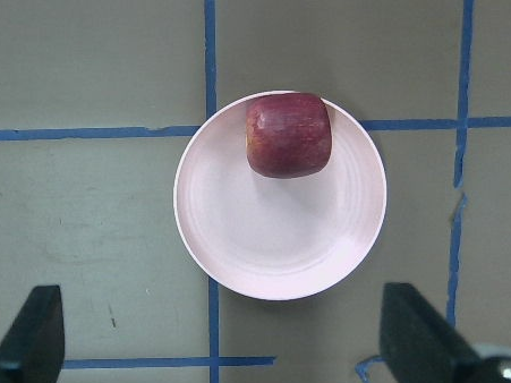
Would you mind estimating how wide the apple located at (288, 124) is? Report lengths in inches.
2.7 in.
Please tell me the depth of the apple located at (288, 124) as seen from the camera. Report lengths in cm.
43.4 cm.
